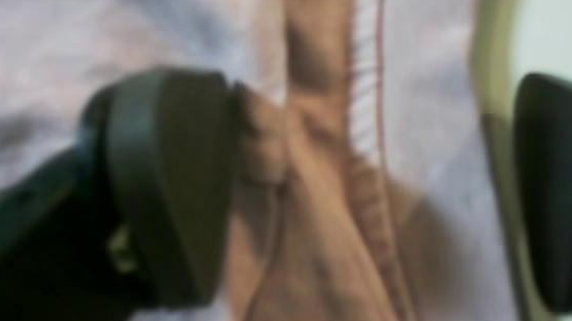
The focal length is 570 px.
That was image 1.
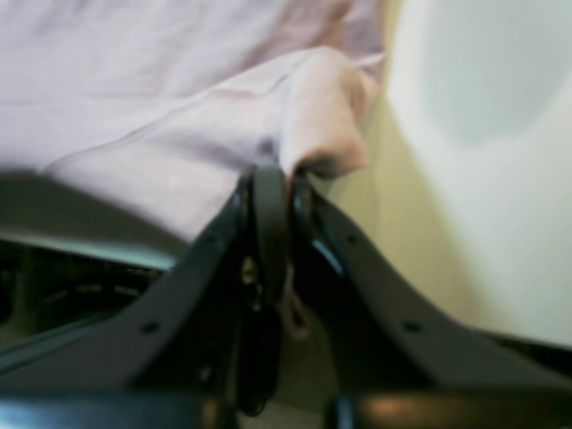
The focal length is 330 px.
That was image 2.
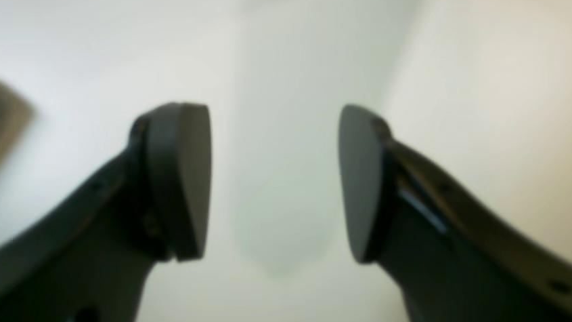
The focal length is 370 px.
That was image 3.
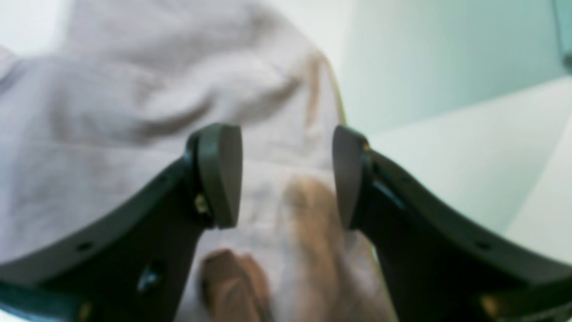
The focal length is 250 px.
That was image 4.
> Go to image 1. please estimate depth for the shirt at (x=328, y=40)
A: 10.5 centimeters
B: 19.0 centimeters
A
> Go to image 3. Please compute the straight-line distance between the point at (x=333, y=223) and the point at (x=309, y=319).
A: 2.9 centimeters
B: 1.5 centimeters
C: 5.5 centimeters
C
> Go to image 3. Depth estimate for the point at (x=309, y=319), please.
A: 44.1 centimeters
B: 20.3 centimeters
B
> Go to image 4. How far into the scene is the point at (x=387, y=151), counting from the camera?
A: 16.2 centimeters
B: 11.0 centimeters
A
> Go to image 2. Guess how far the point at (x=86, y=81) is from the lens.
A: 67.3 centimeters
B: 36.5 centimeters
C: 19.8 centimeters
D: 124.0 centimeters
C
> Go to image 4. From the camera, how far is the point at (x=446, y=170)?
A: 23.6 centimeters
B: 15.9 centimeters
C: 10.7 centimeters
B
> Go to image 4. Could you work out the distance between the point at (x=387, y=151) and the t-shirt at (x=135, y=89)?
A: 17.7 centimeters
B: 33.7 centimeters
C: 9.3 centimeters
A
